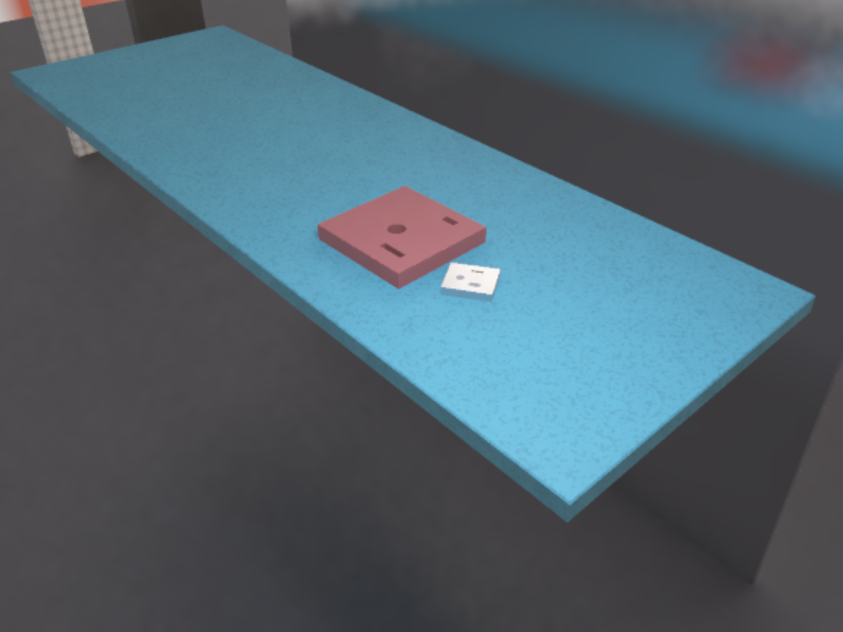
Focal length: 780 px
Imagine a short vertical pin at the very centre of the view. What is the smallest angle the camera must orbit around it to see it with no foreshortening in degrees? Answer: 38 deg.
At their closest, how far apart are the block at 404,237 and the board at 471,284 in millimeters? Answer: 17 mm.
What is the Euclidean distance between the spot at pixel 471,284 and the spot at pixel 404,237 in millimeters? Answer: 128 mm.
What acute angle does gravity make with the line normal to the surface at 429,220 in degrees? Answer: 0 deg.
